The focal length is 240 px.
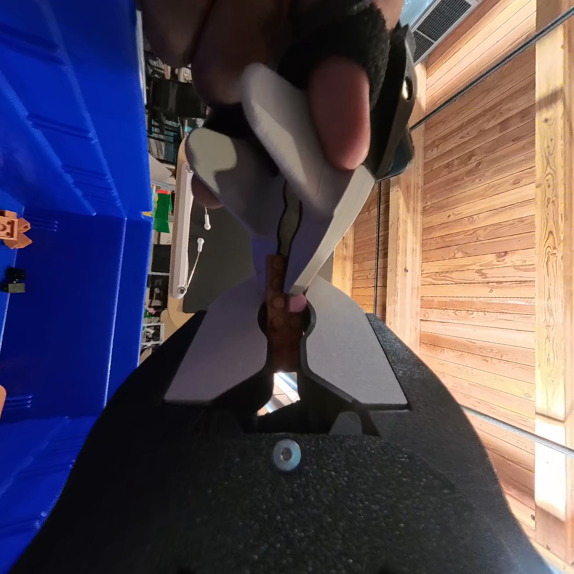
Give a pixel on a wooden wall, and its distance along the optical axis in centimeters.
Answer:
(466,248), 231.8 centimeters

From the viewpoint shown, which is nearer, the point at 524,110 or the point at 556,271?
the point at 556,271

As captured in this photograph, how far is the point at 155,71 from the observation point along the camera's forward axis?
310.9cm

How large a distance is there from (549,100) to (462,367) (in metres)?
2.09

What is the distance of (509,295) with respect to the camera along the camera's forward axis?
6.504 ft

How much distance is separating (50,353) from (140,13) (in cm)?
25.8

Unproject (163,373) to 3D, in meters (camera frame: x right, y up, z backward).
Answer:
(-0.036, -0.025, -0.070)

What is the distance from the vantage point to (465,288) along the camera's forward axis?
7.546ft

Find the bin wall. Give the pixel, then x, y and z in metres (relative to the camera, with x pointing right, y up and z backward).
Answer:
[77,279], at (-0.199, 0.007, -0.229)

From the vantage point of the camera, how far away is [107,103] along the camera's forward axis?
0.12m

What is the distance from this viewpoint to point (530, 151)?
1.92 metres

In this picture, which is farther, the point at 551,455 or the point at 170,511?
the point at 551,455

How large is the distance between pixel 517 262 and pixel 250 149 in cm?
263.2

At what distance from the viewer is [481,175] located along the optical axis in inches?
88.11

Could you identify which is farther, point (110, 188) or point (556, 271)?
point (556, 271)

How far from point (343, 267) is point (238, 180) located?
384.9 cm

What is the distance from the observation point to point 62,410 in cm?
21.5

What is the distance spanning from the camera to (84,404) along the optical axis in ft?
0.73

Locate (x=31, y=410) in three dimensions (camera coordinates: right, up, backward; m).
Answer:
(-0.217, -0.105, -0.205)
